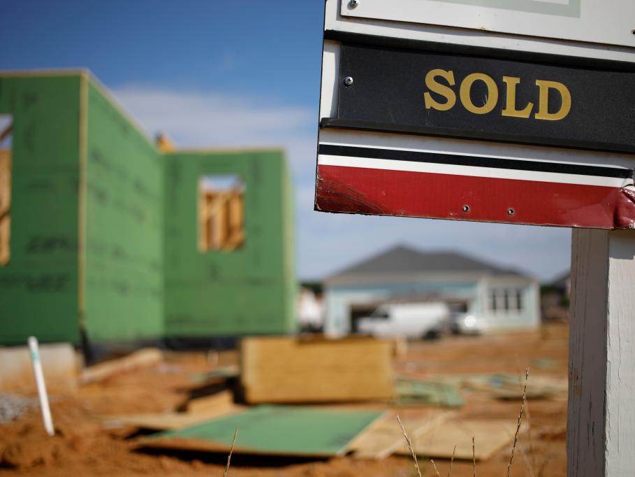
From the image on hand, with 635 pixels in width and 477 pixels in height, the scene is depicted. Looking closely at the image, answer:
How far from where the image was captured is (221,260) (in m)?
19.0

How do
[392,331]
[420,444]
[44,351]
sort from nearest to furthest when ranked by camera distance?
1. [420,444]
2. [44,351]
3. [392,331]

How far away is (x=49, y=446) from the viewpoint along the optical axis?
5344mm

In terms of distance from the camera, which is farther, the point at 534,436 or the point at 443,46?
the point at 534,436

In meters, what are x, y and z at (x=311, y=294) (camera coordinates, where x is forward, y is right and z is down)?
(53.44, -0.56, 4.99)

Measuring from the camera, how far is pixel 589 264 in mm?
2268

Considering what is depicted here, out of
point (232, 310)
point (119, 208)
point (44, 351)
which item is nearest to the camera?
point (44, 351)

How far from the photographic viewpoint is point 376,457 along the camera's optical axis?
5.05 metres

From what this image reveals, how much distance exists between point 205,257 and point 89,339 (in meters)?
6.46

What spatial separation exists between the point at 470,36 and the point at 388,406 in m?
7.04

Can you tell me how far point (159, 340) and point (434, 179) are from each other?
58.1ft

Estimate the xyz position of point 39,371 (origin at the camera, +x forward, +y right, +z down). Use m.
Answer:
(6.12, -2.86, 1.36)

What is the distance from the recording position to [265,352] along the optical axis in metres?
8.66

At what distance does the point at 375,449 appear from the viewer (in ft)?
17.3

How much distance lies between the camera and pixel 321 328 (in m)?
40.9

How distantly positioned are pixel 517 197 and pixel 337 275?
37.0 meters

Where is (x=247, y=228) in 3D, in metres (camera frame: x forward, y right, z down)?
(19.27, -2.26, -0.33)

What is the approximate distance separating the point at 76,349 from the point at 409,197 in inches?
466

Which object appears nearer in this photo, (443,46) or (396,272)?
(443,46)

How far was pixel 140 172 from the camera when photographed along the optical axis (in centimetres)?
1710

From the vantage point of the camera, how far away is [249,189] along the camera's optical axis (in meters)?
19.4

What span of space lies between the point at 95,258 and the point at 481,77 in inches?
502

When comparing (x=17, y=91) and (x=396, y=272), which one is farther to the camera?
(x=396, y=272)
